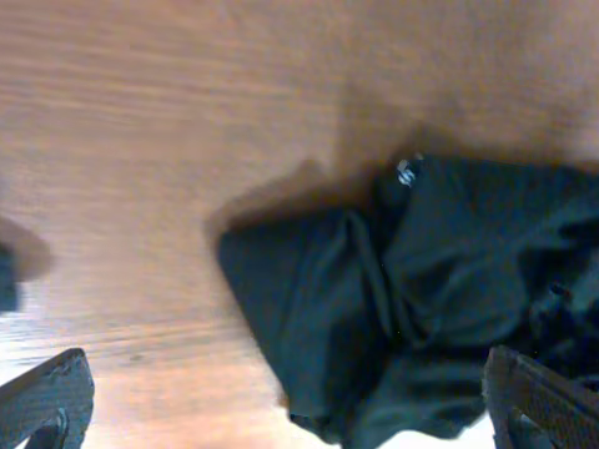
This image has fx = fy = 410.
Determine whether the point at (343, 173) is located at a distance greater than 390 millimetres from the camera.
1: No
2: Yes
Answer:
1
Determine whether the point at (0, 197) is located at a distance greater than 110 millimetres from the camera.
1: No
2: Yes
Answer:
2
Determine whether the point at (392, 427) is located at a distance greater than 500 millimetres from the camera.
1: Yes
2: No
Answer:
2
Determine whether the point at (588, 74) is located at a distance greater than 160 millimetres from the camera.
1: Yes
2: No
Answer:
1
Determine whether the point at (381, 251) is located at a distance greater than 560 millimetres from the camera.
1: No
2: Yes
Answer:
1
